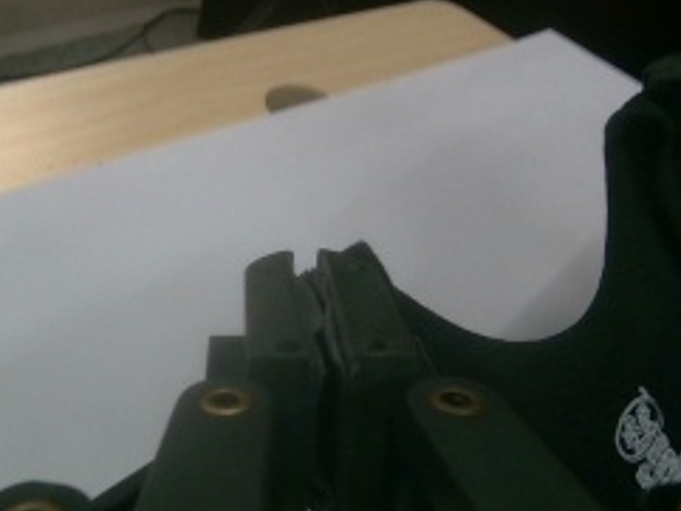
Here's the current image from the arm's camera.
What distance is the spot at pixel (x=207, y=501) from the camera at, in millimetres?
55 mm from the camera.
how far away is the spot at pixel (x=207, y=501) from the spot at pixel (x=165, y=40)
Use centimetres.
I'd say 175 cm.
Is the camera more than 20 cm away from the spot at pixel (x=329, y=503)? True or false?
false
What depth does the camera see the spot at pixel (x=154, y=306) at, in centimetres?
The spot at pixel (x=154, y=306) sits about 22 cm away.
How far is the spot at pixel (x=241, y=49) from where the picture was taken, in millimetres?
It's roughly 412 mm from the lens.
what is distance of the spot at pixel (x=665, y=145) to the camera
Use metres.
Estimated at 0.21 m.
